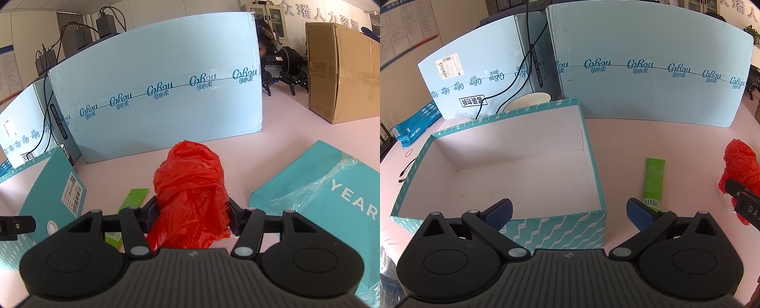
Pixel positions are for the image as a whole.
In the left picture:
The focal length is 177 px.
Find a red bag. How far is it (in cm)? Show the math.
Location: (190, 189)
Endpoints: (156, 195), (227, 193)
Span in the image = sqrt((227 - 156)^2 + (195 - 193)^2) = 71 px
Physical span ≈ 4.8 cm
Depth = focal length * physical span / span in the image = 177 * 4.8 / 71 = 12.0 cm
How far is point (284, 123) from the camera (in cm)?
39.7
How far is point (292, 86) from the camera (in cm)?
57.1
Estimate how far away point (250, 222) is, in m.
0.078
